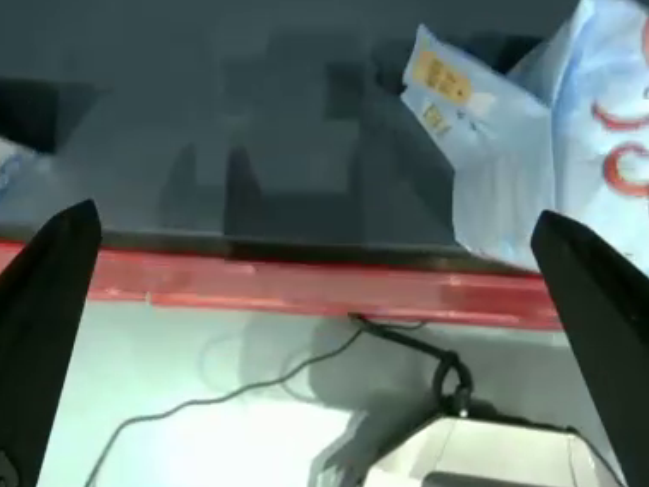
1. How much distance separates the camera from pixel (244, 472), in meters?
1.14
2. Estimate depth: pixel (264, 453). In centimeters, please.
114
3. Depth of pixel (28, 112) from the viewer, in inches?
10
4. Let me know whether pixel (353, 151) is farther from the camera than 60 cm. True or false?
False
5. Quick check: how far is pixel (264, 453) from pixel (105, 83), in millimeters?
1014
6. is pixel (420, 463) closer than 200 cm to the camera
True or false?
True
